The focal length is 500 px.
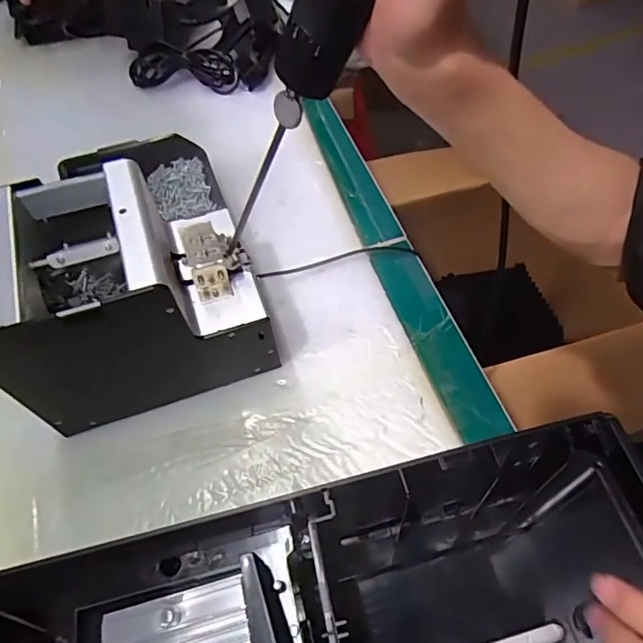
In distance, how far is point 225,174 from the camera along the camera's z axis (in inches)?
26.36

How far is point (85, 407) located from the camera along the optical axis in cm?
39.7

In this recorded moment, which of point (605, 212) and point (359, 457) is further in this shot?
point (359, 457)

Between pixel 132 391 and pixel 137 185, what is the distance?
154 millimetres

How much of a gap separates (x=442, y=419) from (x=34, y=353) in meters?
0.292

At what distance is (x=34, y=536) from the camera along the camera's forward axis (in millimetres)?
370

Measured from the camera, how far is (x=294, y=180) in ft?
1.871

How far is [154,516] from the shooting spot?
1.207ft

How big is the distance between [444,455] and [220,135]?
54.4cm

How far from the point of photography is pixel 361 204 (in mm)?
549

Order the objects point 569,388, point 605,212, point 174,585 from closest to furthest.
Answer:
1. point 174,585
2. point 605,212
3. point 569,388

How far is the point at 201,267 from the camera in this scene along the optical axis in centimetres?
38.6

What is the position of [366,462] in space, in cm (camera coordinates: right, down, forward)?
(3.6, 11.0, 38.4)

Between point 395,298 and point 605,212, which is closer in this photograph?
point 605,212

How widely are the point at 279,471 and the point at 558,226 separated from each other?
26.8 cm

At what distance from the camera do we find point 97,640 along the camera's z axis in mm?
248

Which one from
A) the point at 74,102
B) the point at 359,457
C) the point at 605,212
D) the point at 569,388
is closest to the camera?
the point at 605,212

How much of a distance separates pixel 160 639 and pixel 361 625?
133 mm

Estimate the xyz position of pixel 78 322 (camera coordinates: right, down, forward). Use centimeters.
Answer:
(-14.7, 0.2, 32.0)

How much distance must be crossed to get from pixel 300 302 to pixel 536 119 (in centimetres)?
25.3

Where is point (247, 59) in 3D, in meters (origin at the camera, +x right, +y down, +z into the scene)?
(-0.088, -0.319, 0.657)

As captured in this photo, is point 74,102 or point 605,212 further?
point 74,102

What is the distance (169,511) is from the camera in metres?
0.370
